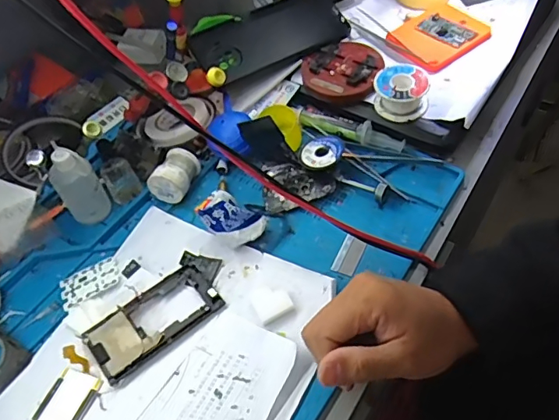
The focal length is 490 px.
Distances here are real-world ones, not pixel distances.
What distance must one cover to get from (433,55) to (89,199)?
0.379 m

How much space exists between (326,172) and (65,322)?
0.841 ft

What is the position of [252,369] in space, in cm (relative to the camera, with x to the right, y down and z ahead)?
(-1.9, 12.1, 37.8)

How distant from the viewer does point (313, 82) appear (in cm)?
51.2

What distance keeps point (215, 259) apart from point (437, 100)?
0.271 m

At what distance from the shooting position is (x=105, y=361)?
1.293ft

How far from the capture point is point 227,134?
18.82 inches

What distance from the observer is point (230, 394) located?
14.59 inches

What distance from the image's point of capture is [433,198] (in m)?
0.450

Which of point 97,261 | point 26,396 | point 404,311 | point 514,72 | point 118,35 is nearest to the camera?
point 404,311

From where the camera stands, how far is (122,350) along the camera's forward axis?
1.299 feet

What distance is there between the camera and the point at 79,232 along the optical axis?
486 millimetres

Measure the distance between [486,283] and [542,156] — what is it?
1187 millimetres

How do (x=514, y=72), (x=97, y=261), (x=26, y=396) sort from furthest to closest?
(x=514, y=72) → (x=97, y=261) → (x=26, y=396)

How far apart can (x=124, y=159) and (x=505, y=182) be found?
121.3cm

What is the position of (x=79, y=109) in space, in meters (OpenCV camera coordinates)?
(-0.211, -0.107, 0.560)

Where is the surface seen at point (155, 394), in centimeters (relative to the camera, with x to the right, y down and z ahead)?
(-9.0, 13.8, 38.2)

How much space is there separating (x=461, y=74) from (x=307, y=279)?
282 mm

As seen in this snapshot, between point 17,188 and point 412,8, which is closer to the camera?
point 17,188

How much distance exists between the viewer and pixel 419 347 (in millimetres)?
310

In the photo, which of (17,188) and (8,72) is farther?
(8,72)

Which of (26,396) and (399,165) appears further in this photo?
(399,165)

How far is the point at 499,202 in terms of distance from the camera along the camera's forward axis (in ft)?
4.566
